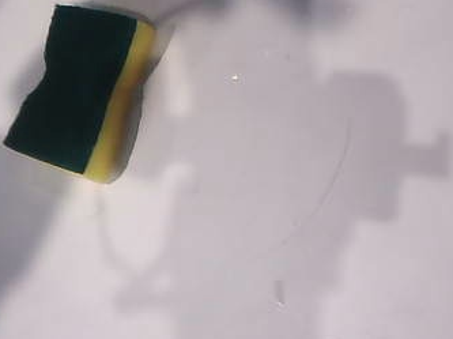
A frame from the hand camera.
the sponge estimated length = 10.6cm.
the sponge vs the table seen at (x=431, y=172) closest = The table.
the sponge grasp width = 7.1cm.
